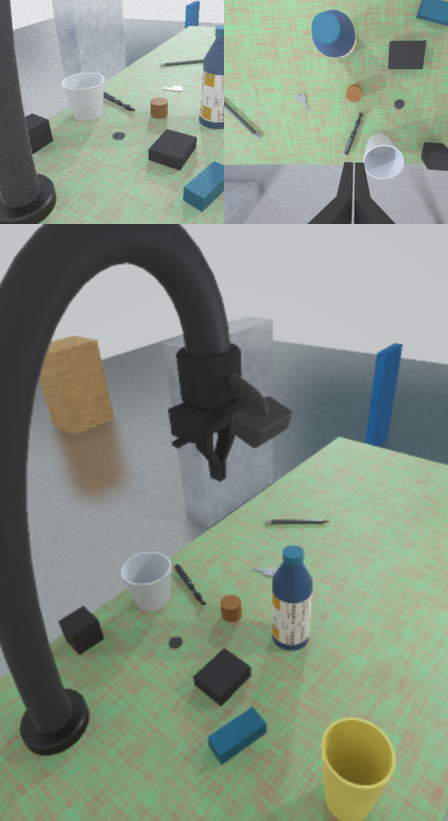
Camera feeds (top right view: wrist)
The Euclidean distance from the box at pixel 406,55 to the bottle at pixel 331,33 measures two hundred millimetres.
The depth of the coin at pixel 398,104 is three hundred sixty millimetres.
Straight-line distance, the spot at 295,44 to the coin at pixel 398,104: two hundred sixty-six millimetres.
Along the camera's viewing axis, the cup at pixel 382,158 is three hundred ninety-five millimetres out.
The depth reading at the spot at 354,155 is four hundred twenty-four millimetres.
